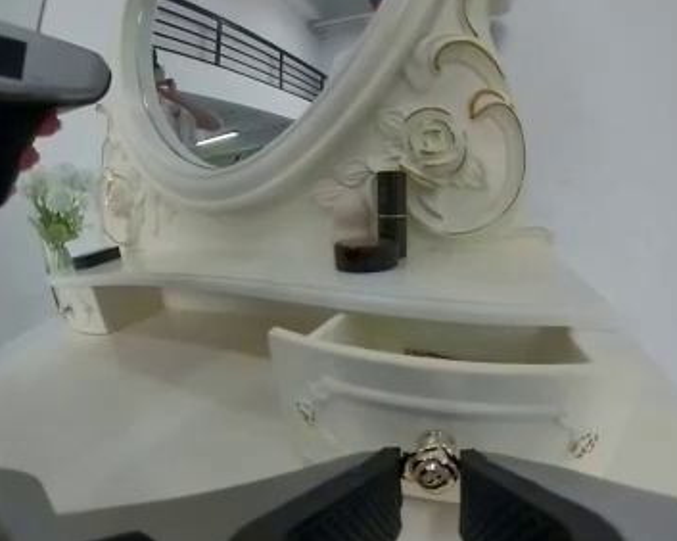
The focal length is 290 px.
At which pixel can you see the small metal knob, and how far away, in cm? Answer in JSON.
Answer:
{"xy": [426, 463], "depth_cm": 8.9}

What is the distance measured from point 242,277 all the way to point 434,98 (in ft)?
0.74

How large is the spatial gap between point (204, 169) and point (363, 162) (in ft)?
0.71

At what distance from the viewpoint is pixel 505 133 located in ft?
0.72

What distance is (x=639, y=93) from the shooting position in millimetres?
165

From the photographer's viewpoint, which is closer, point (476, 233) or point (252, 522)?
point (252, 522)

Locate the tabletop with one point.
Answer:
(102, 423)

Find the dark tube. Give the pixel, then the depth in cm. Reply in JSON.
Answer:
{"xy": [390, 219], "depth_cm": 24.6}

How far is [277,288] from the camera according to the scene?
206 mm

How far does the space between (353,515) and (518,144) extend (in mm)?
281

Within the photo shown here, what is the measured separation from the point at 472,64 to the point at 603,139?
0.472 feet

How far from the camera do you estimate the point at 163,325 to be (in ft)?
1.35

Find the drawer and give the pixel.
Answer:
(445, 376)

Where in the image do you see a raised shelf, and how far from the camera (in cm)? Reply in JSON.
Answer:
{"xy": [465, 296], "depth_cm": 15.2}

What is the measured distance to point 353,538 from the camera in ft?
0.22

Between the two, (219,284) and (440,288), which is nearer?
(440,288)

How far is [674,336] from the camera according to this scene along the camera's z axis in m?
0.19

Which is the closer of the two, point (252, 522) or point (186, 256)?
point (252, 522)

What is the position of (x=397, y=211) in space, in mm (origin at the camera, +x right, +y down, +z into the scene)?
(49, -50, 243)

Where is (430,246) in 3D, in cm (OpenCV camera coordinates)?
(8.9, -2.5, 27.5)

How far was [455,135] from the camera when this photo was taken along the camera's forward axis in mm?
227

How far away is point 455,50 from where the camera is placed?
0.714 ft
